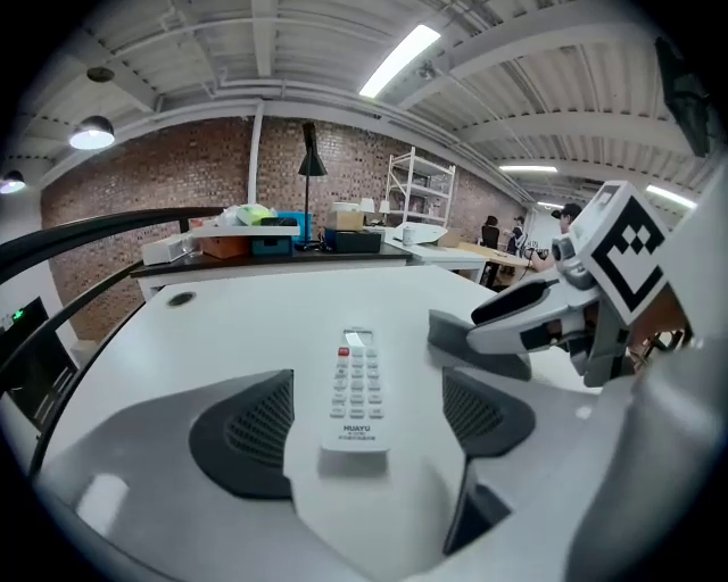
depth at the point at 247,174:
1.85 m.
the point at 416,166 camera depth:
2.37 m.
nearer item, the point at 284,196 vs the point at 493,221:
The point at 284,196.
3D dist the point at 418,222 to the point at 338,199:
1.59 m.
